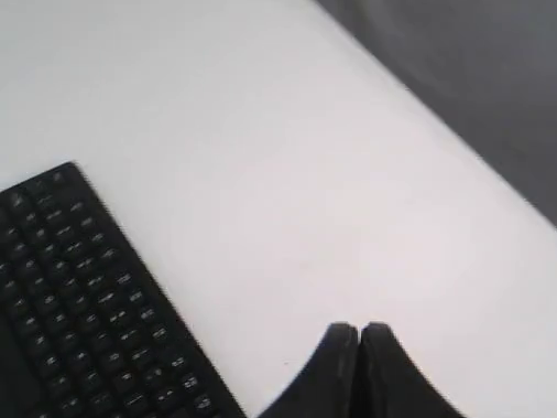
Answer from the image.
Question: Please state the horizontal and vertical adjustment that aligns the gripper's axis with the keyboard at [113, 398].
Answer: 0.170 meters to the left / 0.172 meters down

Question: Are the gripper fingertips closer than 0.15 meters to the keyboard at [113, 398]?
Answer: no

